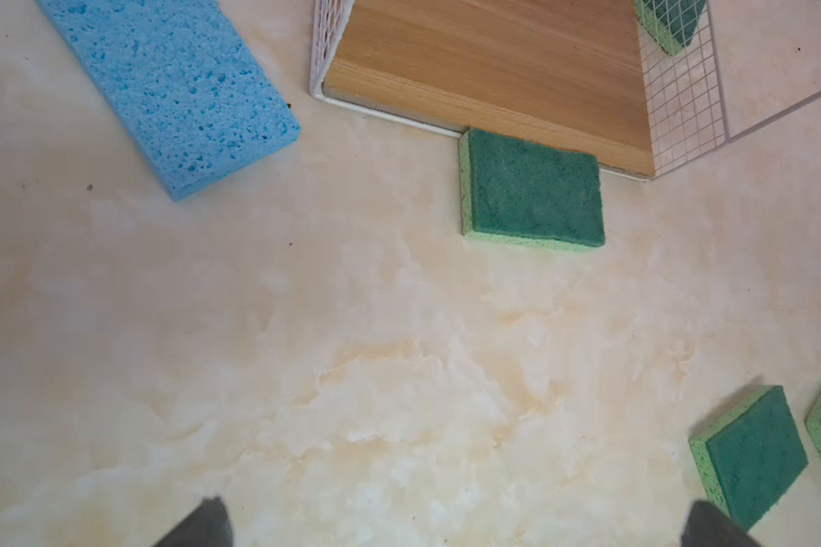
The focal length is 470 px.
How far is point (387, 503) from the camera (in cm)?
26.3
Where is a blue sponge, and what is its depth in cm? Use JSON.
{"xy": [131, 6], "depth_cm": 24.4}
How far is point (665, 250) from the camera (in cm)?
41.8
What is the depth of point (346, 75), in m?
0.30
